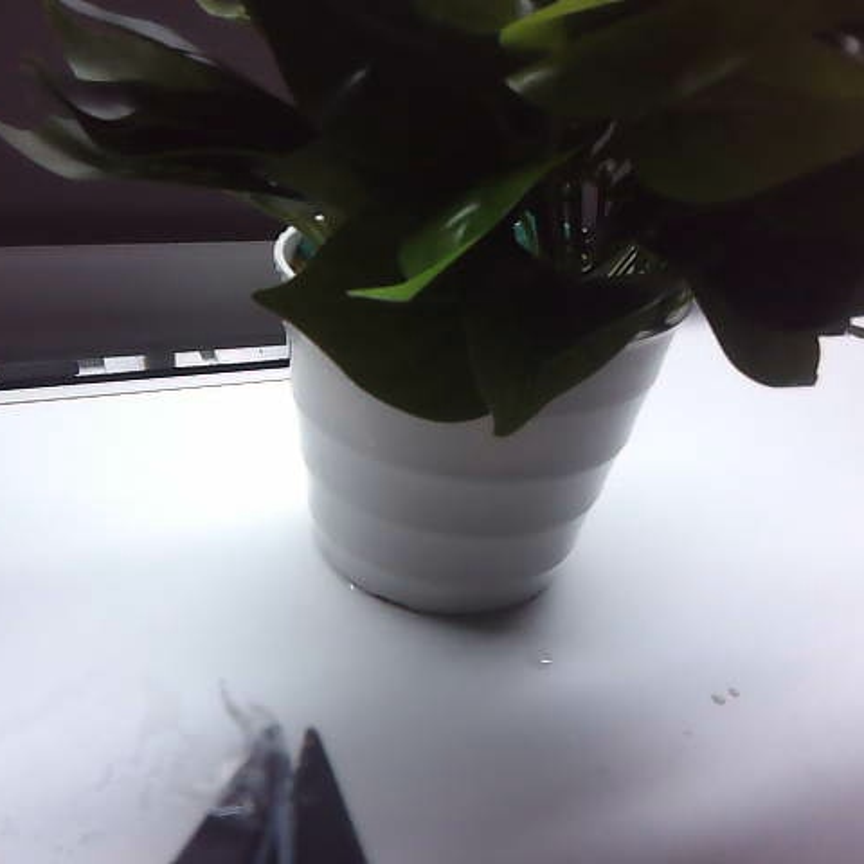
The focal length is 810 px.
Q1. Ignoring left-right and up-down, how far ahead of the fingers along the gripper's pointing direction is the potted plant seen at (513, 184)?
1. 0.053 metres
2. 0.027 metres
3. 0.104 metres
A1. 3

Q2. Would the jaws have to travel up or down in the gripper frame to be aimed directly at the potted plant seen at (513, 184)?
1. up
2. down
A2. 1

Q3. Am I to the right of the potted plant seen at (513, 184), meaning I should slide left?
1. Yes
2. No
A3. 2

